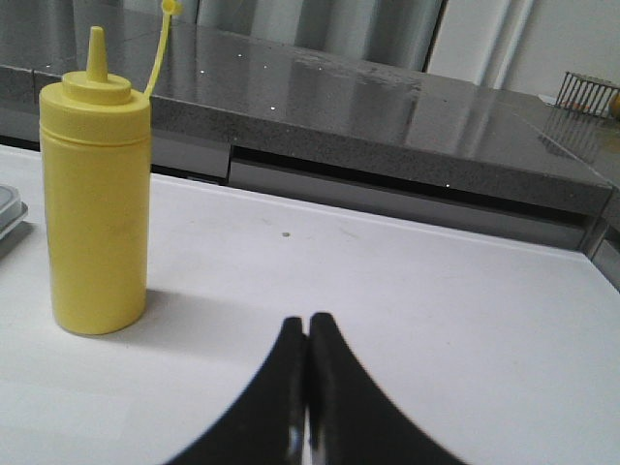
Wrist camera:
What distance separates the spot at [609, 279] from the camera?
A. 7 cm
B. 56 cm
C. 14 cm
D. 28 cm
B. 56 cm
does the spot at [250, 395] sit further than 3.9 cm away from the lens
A. No
B. Yes
B. Yes
Guess how far the spot at [515, 336] is from the lens.
A. 67 cm
B. 104 cm
C. 43 cm
D. 162 cm
C. 43 cm
I'd like to know which is nearer the camera: the spot at [375, 429] or the spot at [473, 198].
A. the spot at [375, 429]
B. the spot at [473, 198]
A. the spot at [375, 429]
How far into the scene is the spot at [605, 399], counting from the camera?
A. 14 cm
B. 23 cm
C. 63 cm
D. 38 cm
D. 38 cm
What is the direct line distance between the spot at [605, 399] and the spot at [415, 37]?
A. 167 cm
B. 92 cm
B. 92 cm
How far is the spot at [609, 279] to the spot at [473, 198]?
A. 18 cm
B. 30 cm
A. 18 cm
